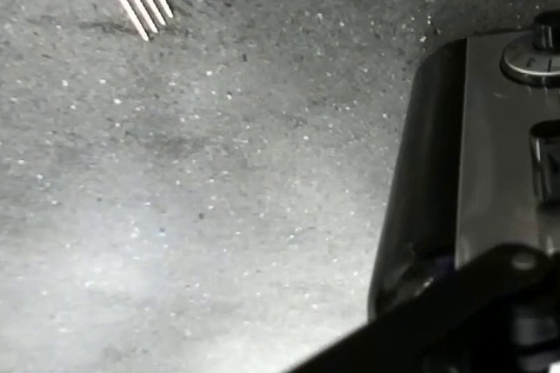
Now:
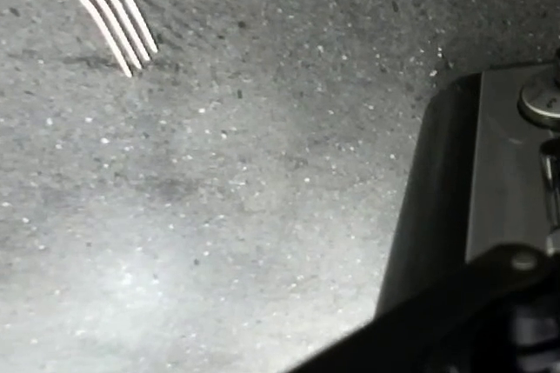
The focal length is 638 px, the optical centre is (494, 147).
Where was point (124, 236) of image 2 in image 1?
[134, 192]
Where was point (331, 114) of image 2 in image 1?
[329, 76]
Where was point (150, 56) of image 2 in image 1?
[165, 22]
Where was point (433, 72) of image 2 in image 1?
[423, 38]
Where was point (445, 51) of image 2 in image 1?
[434, 19]
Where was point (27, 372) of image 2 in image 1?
[37, 323]
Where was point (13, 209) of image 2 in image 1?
[28, 167]
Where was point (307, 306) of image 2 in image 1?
[304, 256]
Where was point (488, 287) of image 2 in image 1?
on the gripper
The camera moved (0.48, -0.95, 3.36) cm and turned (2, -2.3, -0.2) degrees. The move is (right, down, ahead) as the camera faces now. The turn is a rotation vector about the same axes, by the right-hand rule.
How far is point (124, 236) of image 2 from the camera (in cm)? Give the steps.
Same point in image 1: (134, 192)
Lens distortion: small
With the camera's turn undone = (134, 192) rotated by (-2, 2.3, 0.2) degrees = (166, 212)
Disparity in x = 166 - 124 = 42 px
Pixels from centre = 166 - 494 = -328 px
Depth = (focal length * move right - pixels from centre * move ahead) / disparity = (638 * 0.48 - (-328) * 3.36) / 42 = (306.24 - (-1102.08)) / 42 = 1408.32 / 42 = 33.5 cm
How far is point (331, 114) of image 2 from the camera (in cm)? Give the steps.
Same point in image 1: (329, 76)
Lens distortion: small
With the camera's turn undone = (329, 76) rotated by (-2, 2.3, 0.2) degrees = (357, 99)
Disparity in x = 357 - 331 = 26 px
Pixels from centre = 357 - 494 = -137 px
Depth = (focal length * move right - pixels from centre * move ahead) / disparity = (638 * 0.48 - (-137) * 3.36) / 26 = (306.24 - (-460.32)) / 26 = 766.56 / 26 = 29.5 cm
